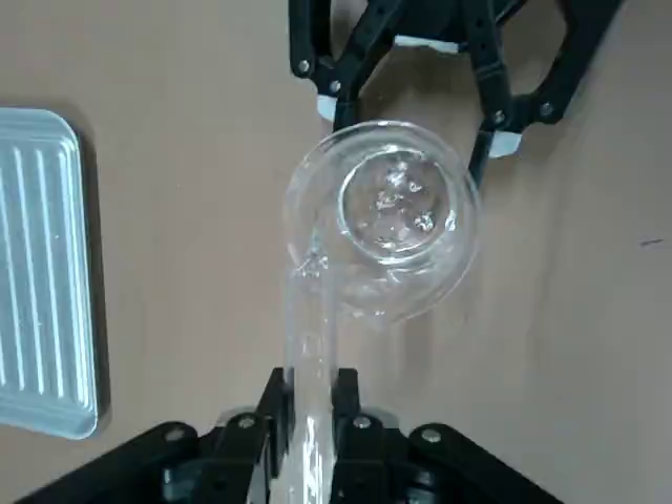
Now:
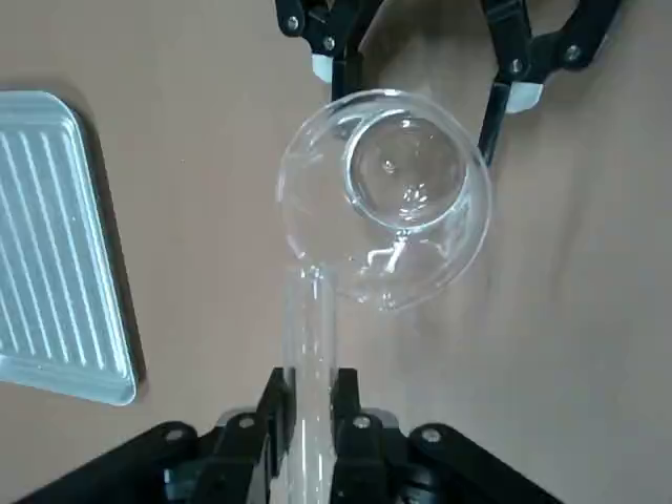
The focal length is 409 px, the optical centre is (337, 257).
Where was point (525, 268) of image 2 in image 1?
[501, 304]
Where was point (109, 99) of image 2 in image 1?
[112, 123]
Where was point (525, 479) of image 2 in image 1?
on the gripper
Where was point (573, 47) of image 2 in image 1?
[547, 104]
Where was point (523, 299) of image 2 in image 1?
[499, 335]
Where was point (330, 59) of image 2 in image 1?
[334, 100]
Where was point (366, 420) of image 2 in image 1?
on the gripper
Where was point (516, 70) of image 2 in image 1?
[499, 120]
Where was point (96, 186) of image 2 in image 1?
[85, 205]
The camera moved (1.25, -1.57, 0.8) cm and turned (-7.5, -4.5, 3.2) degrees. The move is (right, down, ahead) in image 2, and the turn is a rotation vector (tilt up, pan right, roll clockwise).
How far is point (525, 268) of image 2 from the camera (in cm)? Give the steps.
In image 1: (501, 304)
Lens distortion: small
Corrected for the turn = (501, 304) rotated by (7.5, 4.5, -3.2) degrees = (540, 241)
Parallax in y = 241 - 268 = -27 px
Pixels from centre = 241 - 257 = -16 px
Depth = (focal length × move down - pixels from centre × move ahead) / parallax = (409 × (-1.57) - (-16) × 0.8) / (-27) = (-642.13 - (-12.8)) / (-27) = -629.33 / (-27) = 23.3 cm
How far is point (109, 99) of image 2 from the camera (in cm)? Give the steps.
In image 1: (112, 123)
Lens distortion: small
Corrected for the turn = (112, 123) rotated by (7.5, 4.5, -3.2) degrees = (134, 80)
Parallax in x = 134 - 109 = 25 px
Pixels from centre = 134 - 337 = -203 px
Depth = (focal length × move right - pixels from centre × move ahead) / parallax = (409 × 1.25 - (-203) × 0.8) / 25 = (511.25 - (-162.4)) / 25 = 673.65 / 25 = 26.9 cm
